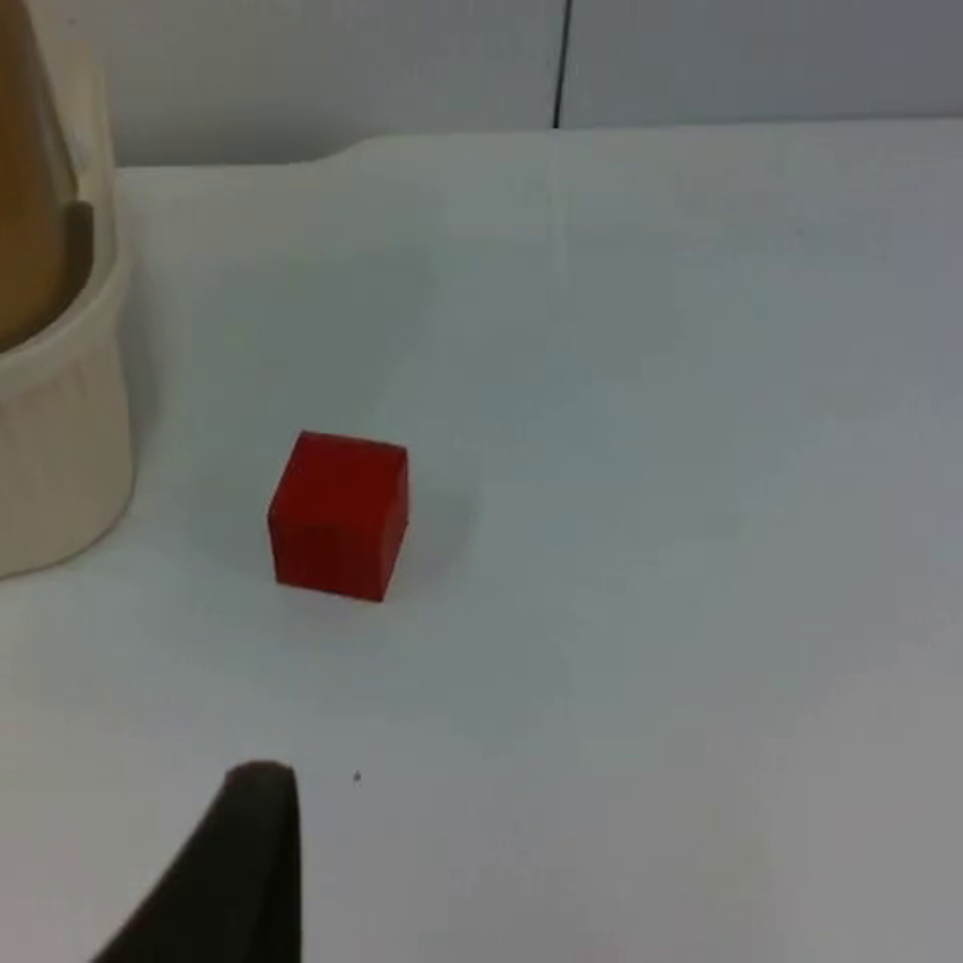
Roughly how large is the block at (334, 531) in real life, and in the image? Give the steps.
True span ≈ 6.8 cm
Edge pixels: (324, 591), (352, 439)
Span in pixels = sqrt((352 - 324)^2 + (591 - 439)^2) = 155 px
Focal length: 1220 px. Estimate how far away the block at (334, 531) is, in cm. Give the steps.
Distance from the camera = focal length * true span / span in pixels = 1220 * 6.8 / 155 = 53.5 cm
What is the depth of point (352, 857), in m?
0.459
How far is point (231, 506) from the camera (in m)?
0.577
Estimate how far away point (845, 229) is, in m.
0.695
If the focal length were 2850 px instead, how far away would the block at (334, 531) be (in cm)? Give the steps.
Distance from the camera = focal length * true span / span in pixels = 2850 * 6.8 / 155 = 125.0 cm
